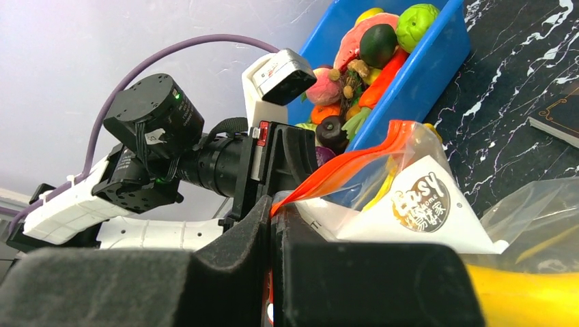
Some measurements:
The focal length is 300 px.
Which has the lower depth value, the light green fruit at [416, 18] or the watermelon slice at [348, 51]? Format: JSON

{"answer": "light green fruit"}

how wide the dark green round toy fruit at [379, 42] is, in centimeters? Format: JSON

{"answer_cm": 5.3}

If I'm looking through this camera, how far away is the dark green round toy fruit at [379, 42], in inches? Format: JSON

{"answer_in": 17.4}

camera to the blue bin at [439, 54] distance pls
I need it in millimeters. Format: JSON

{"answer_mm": 421}

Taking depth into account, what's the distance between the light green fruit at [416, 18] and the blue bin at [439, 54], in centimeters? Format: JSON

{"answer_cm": 6.1}

